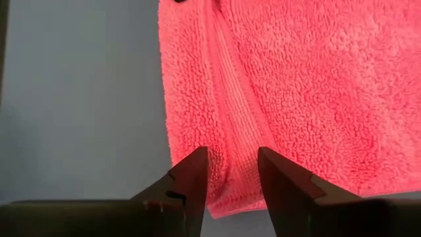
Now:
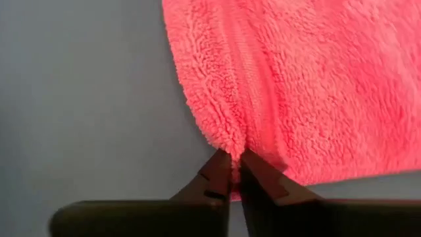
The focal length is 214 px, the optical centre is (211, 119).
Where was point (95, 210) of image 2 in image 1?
on the gripper
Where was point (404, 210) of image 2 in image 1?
on the gripper
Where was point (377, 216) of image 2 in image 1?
on the gripper
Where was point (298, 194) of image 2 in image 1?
on the gripper
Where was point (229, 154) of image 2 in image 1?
on the gripper
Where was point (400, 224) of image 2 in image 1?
on the gripper
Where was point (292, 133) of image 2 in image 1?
hidden
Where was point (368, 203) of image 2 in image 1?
on the gripper
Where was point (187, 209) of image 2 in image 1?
on the gripper
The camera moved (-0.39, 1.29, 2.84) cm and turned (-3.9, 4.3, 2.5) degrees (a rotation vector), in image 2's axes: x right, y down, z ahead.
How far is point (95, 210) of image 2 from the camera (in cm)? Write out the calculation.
In image 1: it moves with the camera, so can't triangulate
Depth ≈ 3.4 cm
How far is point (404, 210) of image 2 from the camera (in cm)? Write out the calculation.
In image 1: it moves with the camera, so can't triangulate
Depth ≈ 3.4 cm
